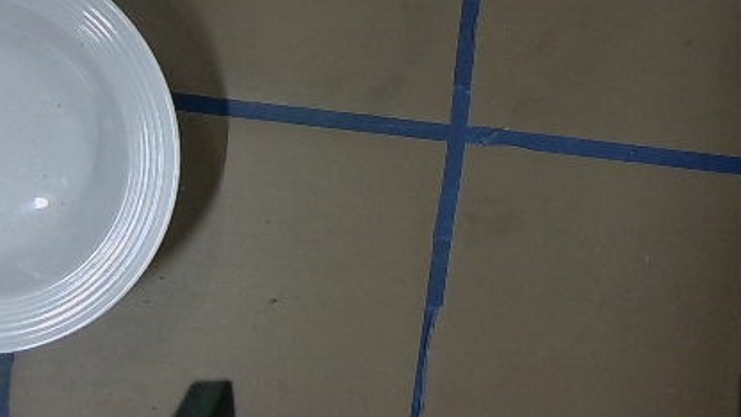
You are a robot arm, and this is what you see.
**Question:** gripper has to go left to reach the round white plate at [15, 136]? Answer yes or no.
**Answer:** yes

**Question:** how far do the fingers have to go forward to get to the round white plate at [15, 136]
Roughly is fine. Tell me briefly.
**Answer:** 31cm forward.

